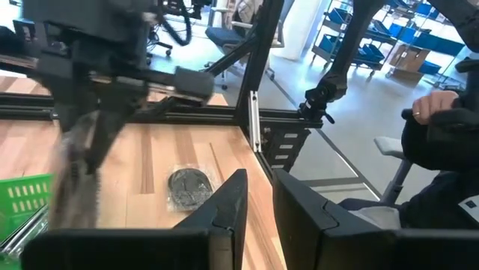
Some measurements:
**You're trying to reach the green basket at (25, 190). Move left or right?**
left

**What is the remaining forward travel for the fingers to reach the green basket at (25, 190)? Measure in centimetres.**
18.1 centimetres

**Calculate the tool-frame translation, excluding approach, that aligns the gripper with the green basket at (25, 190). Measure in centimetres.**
left by 30.1 centimetres and down by 12.3 centimetres

